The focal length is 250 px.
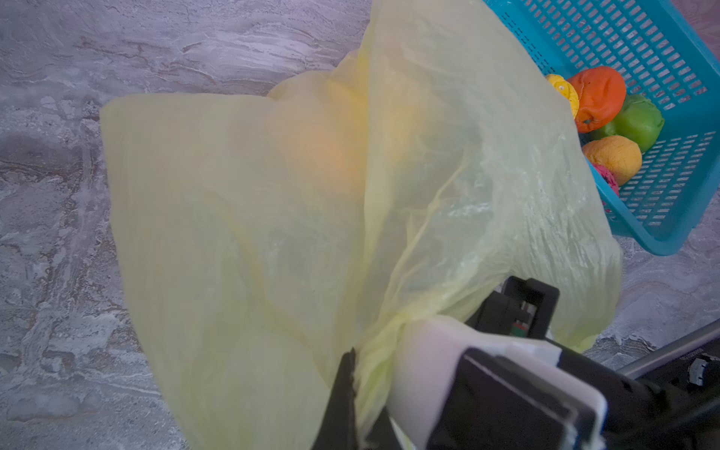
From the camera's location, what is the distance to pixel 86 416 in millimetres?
226

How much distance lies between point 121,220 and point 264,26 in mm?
264

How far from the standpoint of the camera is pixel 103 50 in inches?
10.77

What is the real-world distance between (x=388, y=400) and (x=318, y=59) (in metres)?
0.35

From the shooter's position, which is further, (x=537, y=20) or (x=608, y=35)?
(x=537, y=20)

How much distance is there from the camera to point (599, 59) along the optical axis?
0.37 metres

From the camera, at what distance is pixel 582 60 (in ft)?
1.24

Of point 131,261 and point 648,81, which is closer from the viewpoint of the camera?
point 131,261

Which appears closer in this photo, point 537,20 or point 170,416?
point 170,416

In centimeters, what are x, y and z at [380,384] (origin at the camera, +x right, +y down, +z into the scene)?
(0.7, 4.5, 7.5)

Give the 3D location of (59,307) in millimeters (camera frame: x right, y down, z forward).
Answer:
(-276, 75, 234)

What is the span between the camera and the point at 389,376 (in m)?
0.08

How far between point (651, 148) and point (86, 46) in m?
0.71

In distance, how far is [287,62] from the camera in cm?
31.2

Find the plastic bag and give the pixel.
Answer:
(273, 195)

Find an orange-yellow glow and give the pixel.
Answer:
[331,152]

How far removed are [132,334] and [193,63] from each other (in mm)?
276

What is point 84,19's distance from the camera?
0.900 ft

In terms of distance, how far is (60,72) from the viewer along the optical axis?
0.860 ft
